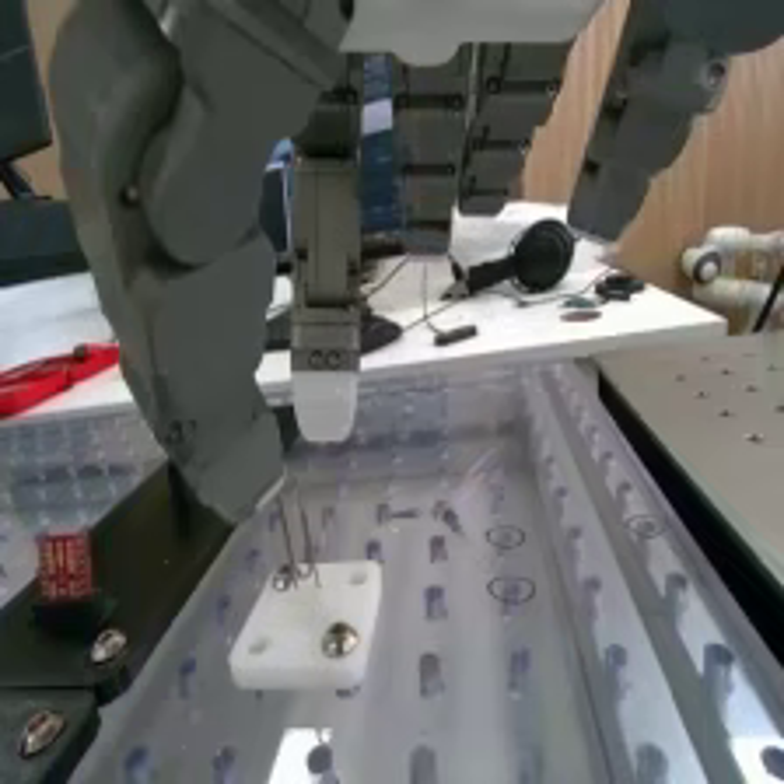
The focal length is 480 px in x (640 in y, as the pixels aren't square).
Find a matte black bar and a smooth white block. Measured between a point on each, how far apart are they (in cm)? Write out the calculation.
Matte black bar: pixel (131, 568), depth ~ 18.2 cm
Smooth white block: pixel (302, 635), depth ~ 13.9 cm
Offset across the image ~ 7.4 cm
Depth offset = 18.2 - 13.9 = 4.3 cm
Distance = sqrt(offset across the image**2 + depth offset**2) = sqrt(7.4**2 + 4.3**2) = 8.6 cm
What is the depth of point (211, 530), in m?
0.198
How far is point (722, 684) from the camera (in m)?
0.114
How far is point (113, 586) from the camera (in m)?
0.174
